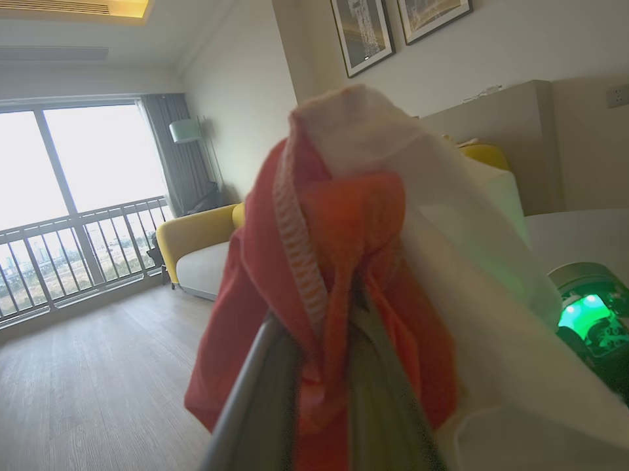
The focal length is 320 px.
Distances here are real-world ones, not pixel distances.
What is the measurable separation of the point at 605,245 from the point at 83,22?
3.371m

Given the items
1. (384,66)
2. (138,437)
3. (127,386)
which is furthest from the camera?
(384,66)

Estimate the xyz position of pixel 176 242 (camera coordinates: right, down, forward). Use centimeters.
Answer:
(-116.6, 5.7, 278.4)

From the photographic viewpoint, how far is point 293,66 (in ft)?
7.581

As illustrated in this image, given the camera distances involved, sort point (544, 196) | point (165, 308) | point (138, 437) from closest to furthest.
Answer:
point (138, 437), point (544, 196), point (165, 308)

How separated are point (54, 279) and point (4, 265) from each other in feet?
1.247

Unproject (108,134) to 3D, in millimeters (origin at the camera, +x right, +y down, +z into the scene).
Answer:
(-2093, -1030, 3299)

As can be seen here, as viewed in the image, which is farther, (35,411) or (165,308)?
(165,308)

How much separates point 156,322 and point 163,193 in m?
1.819

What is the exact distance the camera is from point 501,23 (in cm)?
148.3

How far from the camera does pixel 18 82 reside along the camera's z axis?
2698 millimetres

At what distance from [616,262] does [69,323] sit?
3602 millimetres

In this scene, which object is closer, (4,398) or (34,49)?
(4,398)

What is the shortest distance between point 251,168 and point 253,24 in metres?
1.170

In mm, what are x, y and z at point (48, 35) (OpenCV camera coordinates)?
(-2072, -1558, 2447)

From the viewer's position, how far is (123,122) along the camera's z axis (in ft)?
11.060

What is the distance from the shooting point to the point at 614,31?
1.181m

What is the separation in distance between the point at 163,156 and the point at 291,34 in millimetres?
1940

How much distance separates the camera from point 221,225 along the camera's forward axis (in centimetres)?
286.3

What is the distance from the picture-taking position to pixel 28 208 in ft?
9.628

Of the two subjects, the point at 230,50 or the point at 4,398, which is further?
the point at 230,50

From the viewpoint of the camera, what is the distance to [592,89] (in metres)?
1.296

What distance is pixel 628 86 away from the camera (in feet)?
3.943
